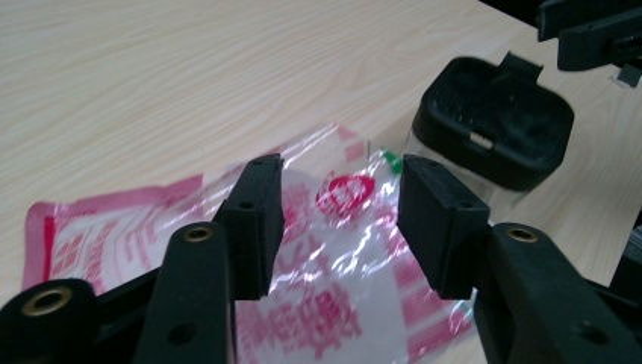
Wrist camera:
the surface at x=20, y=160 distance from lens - 224 millimeters
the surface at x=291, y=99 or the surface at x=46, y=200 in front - The surface at x=46, y=200
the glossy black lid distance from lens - 166 millimeters
